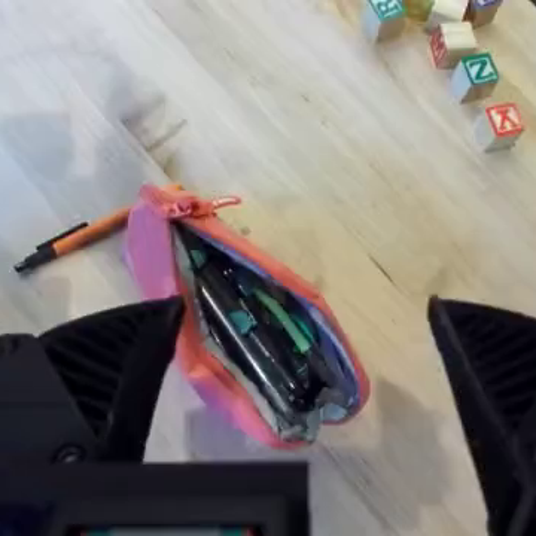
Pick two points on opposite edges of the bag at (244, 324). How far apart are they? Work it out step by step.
True size ~ 21.1 cm
Edge pixels: (147, 185), (317, 428)
Size in pixels = sqrt((317 - 147)**2 + (428 - 185)**2) = 297 px
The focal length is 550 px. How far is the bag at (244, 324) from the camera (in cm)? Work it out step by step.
Depth = focal length * true size / size in pixels = 550 * 21.1 / 297 = 39.1 cm
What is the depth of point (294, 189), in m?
0.478
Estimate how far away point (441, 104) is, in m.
0.516
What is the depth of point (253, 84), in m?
0.505
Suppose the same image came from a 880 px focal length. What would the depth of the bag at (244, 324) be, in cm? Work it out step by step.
Depth = focal length * true size / size in pixels = 880 * 21.1 / 297 = 62.5 cm
